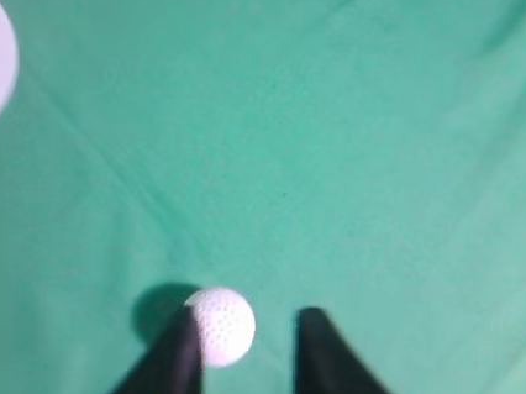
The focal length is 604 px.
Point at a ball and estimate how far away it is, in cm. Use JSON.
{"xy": [223, 326], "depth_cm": 29.8}
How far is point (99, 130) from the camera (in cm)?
36.9
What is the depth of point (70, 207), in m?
0.353
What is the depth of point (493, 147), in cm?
37.7
